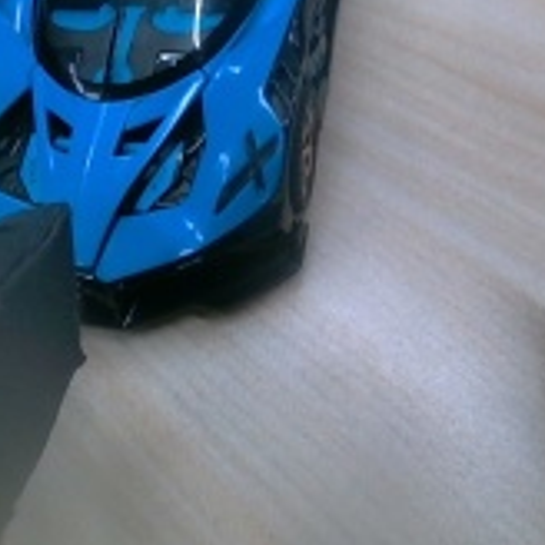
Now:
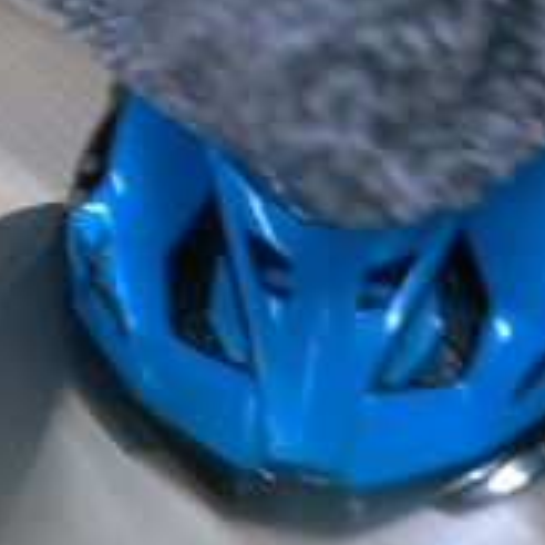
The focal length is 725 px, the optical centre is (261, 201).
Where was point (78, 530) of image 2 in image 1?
out of view
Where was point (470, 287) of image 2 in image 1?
[196, 137]
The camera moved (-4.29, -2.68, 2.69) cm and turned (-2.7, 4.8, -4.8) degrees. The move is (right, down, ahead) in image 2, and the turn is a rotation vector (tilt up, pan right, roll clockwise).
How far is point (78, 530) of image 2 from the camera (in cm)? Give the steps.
In image 1: out of view, so can't triangulate
Estimated depth ≈ 9.4 cm
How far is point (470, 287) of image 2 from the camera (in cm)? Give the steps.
In image 1: (196, 137)
Lens distortion: small
With the camera's turn undone = (196, 137) rotated by (2.7, -4.8, 4.8) degrees = (141, 94)
Disparity in x = 141 - 470 = -329 px
Pixels from centre = 141 - 261 = -120 px
Depth = (focal length × move right - pixels from centre × move ahead) / disparity = (725 × (-4.29) - (-120) × 2.69) / (-329) = (-3110.25 - (-322.8)) / (-329) = -2787.45 / (-329) = 8.5 cm
